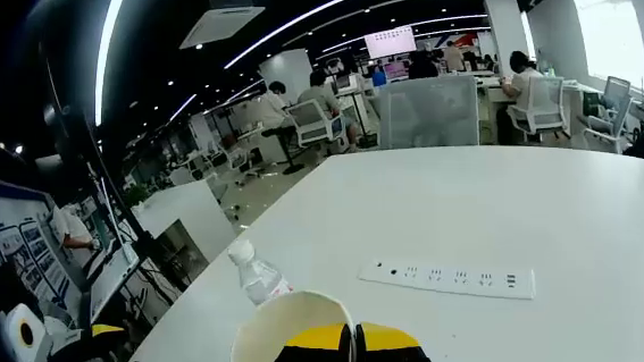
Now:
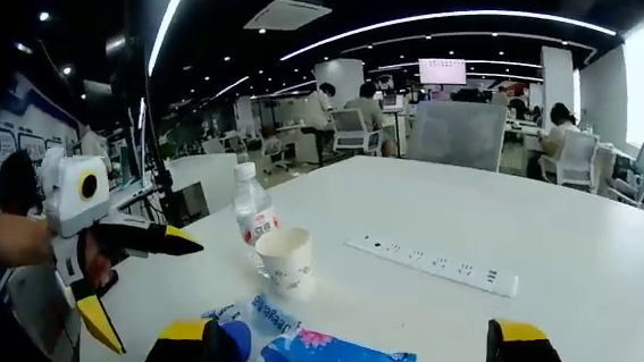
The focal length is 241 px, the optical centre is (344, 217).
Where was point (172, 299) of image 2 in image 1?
[204, 321]
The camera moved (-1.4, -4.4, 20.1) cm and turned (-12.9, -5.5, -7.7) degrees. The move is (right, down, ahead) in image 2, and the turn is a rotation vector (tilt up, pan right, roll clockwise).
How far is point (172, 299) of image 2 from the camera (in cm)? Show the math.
Same point in image 1: (204, 321)
Lens distortion: too large to triangulate
Depth by eye ~ 29.0 cm
